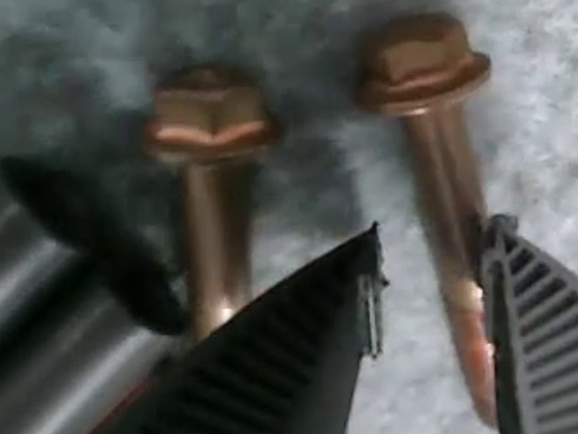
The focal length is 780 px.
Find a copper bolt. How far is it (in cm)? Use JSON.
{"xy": [214, 125], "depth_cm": 10.3}
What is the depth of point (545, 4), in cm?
12.5
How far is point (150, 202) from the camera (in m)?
0.117
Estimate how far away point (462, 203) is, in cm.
12.2
